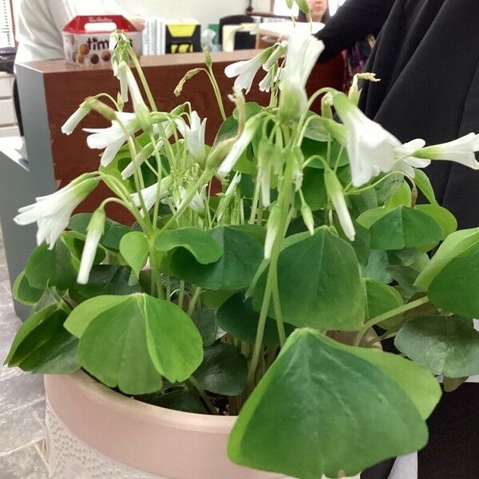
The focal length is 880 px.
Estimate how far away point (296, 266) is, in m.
0.374
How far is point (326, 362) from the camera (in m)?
0.340
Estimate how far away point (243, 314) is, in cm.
40.6
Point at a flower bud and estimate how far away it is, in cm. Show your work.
Position in the image: (91, 244)
Edges: (81, 283), (100, 208)
Size in pixels = sqrt((100 - 81)**2 + (283 - 208)**2) = 77 px
Real size ~ 3.0 cm
Distance from the camera = focal length * real size / size in pixels = 880 * 3.0 / 77 = 34.3 cm
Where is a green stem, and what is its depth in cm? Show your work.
Position in the image: (272, 275)
Edges: (251, 389), (291, 162)
Size in pixels = sqrt((291 - 251)**2 + (389 - 162)**2) = 230 px
Real size ~ 9.2 cm
Distance from the camera = focal length * real size / size in pixels = 880 * 9.2 / 230 = 35.2 cm
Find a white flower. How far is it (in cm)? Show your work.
Position in the image: (366, 143)
Edges: (342, 93), (379, 172)
Size in pixels = sqrt((379 - 342)**2 + (172 - 93)**2) = 87 px
Real size ~ 3.1 cm
Distance from the camera = focal length * real size / size in pixels = 880 * 3.1 / 87 = 31.4 cm
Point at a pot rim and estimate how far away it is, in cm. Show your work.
Position in the image: (148, 409)
Edges: (45, 378), (230, 430)
Size in pixels = sqrt((230 - 45)**2 + (430 - 378)**2) = 192 px
Real size ~ 8.3 cm
Distance from the camera = focal length * real size / size in pixels = 880 * 8.3 / 192 = 38.0 cm
